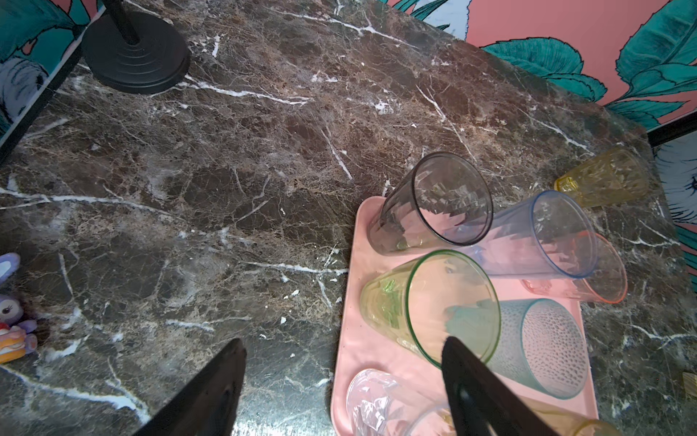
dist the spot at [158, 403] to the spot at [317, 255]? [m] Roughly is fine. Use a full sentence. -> As the crow flies, the spot at [158, 403] to the spot at [317, 255] is 0.20 m.
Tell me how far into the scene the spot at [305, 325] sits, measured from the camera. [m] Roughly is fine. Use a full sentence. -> From where the picture was taken, the spot at [305, 325] is about 0.29 m away.
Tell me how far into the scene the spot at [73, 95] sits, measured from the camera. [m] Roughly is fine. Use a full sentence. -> The camera is separated from the spot at [73, 95] by 0.29 m.
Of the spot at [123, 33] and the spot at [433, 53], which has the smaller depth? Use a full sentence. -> Of the spot at [123, 33] and the spot at [433, 53], the lower depth value goes to the spot at [123, 33].
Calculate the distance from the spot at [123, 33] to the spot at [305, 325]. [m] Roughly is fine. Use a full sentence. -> A straight line from the spot at [123, 33] to the spot at [305, 325] would be 0.39 m long.
